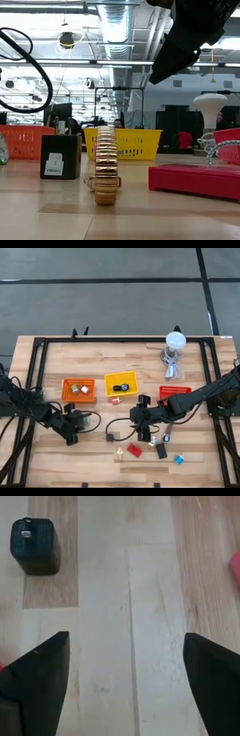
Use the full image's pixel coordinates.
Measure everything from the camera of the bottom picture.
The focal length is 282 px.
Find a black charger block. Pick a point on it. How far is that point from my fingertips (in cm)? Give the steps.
Where the fingertips would meet: pixel (128, 645), depth ≈ 10.9 cm
Black charger block: pixel (34, 545), depth ≈ 20.6 cm
Ahead = object depth - fingertip depth = 20.6 - 10.9 = 9.7 cm
Right of the fingertips ≈ -6.0 cm
Down from the fingertips ≈ -5.7 cm
Straight-line distance = √(ahead² + right² + down²) = √(9.7² + (-6.0)² + (-5.7)²) = 12.8 cm
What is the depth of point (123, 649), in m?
0.22
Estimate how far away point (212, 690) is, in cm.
8.3
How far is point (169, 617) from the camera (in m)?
0.23
